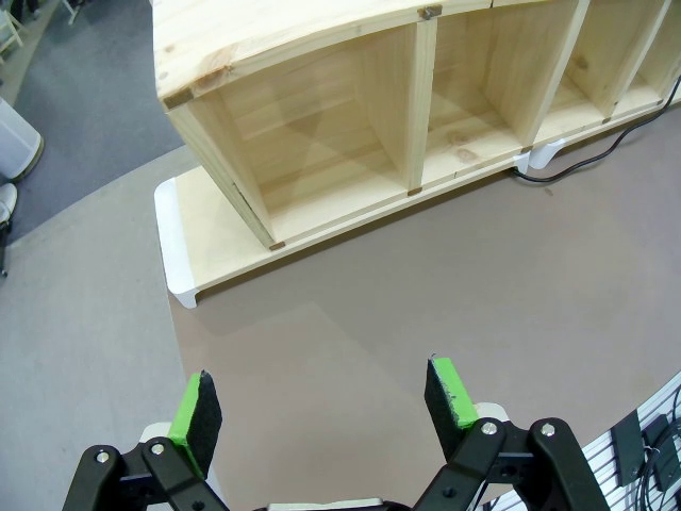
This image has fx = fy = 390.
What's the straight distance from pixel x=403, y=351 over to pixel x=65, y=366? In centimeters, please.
about 137 cm

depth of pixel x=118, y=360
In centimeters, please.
about 117 cm

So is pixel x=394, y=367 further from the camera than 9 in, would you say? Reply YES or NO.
YES

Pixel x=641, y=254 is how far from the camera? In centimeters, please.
about 48 cm

